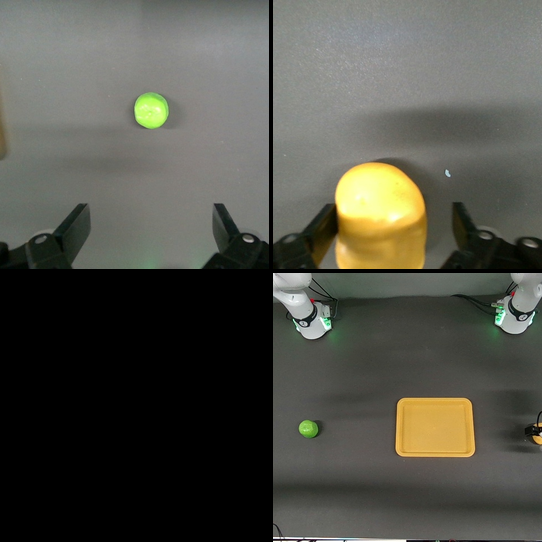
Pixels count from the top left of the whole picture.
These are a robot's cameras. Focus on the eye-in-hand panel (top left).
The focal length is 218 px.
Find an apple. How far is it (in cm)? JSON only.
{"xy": [152, 110], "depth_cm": 44.4}
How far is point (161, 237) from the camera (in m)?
0.603
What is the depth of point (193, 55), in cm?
46.9
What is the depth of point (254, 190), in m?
0.554
